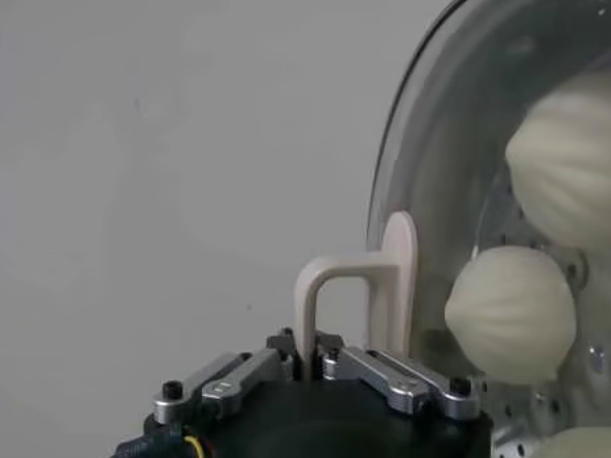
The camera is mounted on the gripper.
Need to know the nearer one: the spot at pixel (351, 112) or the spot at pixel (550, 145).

It looks like the spot at pixel (550, 145) is nearer.

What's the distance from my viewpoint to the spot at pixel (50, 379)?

About 48.6 cm from the camera.

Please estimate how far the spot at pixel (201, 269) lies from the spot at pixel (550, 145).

About 38.0 cm apart.

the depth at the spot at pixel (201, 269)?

49.6 cm, roughly.

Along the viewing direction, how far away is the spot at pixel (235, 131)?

Roughly 48.5 cm.

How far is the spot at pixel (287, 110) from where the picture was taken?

Depth: 49.0 cm.

